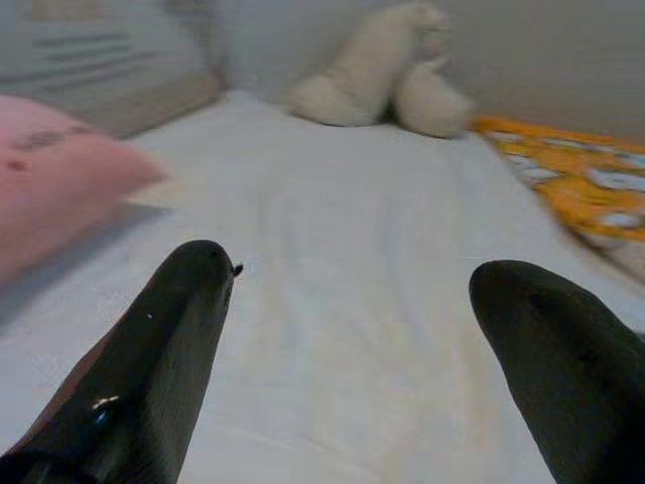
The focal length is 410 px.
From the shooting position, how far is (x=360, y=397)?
1.023ft

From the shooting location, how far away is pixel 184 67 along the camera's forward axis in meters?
0.980

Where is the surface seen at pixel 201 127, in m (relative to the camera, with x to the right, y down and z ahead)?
(-0.267, -0.248, 0.899)

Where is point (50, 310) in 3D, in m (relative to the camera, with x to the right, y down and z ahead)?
(-0.241, 0.062, 0.362)

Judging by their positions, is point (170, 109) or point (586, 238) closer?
point (586, 238)

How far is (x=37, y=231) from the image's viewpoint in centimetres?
35.8

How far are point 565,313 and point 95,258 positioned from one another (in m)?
0.463

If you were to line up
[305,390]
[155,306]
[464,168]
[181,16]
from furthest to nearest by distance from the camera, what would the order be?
1. [181,16]
2. [464,168]
3. [305,390]
4. [155,306]

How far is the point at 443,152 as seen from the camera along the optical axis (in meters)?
0.903

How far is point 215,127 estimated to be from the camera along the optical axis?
2.981 ft

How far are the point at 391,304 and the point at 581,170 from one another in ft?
2.247

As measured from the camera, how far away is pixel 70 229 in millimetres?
405

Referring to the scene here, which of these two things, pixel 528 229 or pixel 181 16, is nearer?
pixel 528 229

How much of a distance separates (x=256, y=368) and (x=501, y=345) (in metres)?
0.264

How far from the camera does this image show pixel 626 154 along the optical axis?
1.008 m

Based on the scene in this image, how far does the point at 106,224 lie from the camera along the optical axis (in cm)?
49.8

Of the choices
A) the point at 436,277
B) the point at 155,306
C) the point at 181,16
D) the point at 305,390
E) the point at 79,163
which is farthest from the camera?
the point at 181,16

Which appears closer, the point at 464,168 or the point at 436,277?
the point at 436,277

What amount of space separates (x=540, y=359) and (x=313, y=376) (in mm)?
268

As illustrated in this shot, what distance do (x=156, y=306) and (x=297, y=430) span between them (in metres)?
0.244

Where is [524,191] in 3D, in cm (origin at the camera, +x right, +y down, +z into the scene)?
(37.5, -9.2, 75.7)

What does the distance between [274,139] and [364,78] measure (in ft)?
1.044

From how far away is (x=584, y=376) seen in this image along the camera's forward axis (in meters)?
0.065
